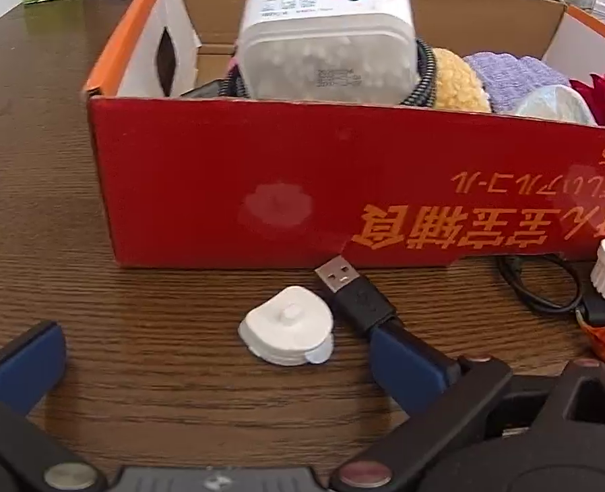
how far away is the spot at column 516, row 266 from the camera in this shot
Measure in centimetres. Just the number. -> 19.6
How much distance separates the camera from the USB plug seen at column 356, row 297 in centimetres? Just the number. -> 17.0
How far is the red box seen at column 392, row 192 from me, looking through this camera in centimetres? Just the number. -> 16.8
I want to know how far the white clip seen at column 286, row 335 is from the camera. Measure in centimetres. Just the number. -> 15.6
